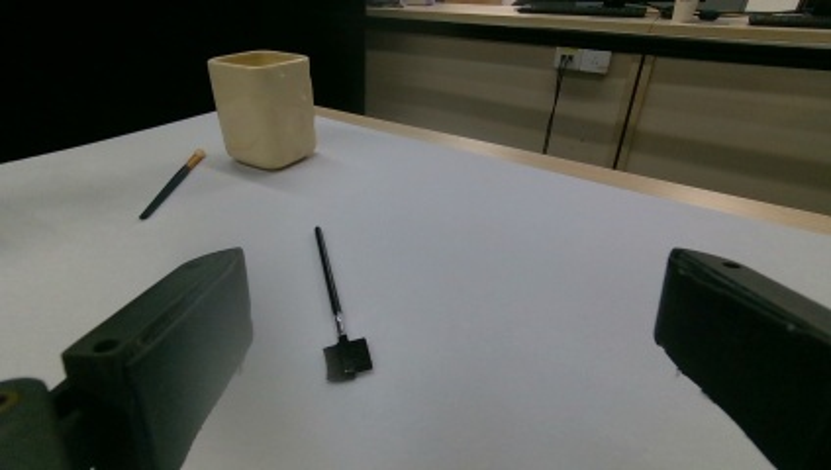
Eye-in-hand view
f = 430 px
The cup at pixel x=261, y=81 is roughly 10.0cm across.
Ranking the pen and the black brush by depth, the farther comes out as the pen.
